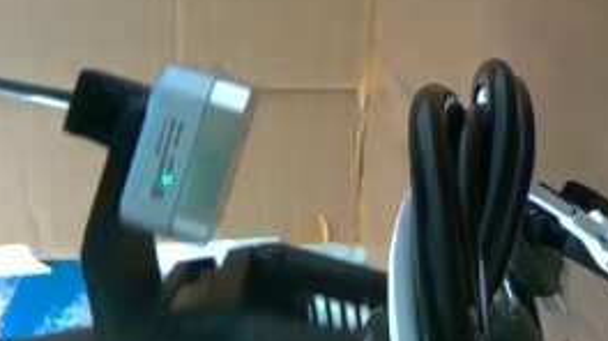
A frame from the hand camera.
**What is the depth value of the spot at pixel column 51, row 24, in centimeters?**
84 centimeters

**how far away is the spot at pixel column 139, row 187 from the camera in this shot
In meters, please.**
0.19 meters

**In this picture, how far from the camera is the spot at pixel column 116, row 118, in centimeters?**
20 centimeters

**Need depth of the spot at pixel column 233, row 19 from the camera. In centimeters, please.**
85 centimeters

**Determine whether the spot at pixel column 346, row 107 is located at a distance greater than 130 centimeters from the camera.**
no

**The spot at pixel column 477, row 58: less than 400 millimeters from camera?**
no

